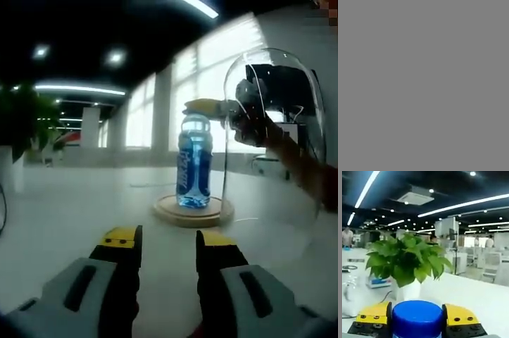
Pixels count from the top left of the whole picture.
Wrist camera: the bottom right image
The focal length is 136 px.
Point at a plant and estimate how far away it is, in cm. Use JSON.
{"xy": [407, 260], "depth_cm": 50.5}
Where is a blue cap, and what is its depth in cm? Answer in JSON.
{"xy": [416, 319], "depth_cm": 8.1}
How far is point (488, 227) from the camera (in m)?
4.909
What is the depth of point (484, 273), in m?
2.398
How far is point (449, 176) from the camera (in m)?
3.059
